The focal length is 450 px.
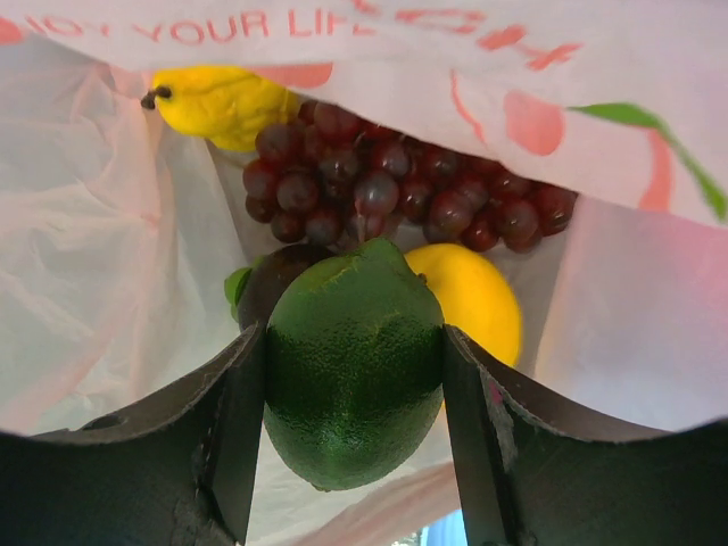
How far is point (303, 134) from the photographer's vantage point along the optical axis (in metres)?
0.210

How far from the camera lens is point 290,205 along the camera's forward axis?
21.5cm

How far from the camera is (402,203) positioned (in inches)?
8.41

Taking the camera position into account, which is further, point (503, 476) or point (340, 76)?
point (340, 76)

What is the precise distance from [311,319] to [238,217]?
0.141 meters

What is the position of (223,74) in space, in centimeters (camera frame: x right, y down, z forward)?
(-5.9, -8.5, 18.9)

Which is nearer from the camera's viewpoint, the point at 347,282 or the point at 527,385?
the point at 527,385

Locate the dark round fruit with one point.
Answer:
[279,279]

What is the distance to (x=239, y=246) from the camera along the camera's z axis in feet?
0.840

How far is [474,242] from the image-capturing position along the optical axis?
8.86 inches

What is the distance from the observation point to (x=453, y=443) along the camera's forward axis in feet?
0.406

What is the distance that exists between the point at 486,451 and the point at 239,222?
7.82 inches

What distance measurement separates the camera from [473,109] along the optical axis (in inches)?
5.96

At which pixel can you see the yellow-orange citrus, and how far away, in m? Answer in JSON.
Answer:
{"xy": [478, 296], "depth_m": 0.192}

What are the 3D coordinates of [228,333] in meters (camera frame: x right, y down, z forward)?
(-0.079, 0.035, 0.263)

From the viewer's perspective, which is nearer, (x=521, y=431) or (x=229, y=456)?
(x=521, y=431)

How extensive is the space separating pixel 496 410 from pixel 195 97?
0.557 ft

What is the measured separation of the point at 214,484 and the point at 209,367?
0.029 metres

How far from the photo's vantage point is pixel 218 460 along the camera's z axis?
0.088m
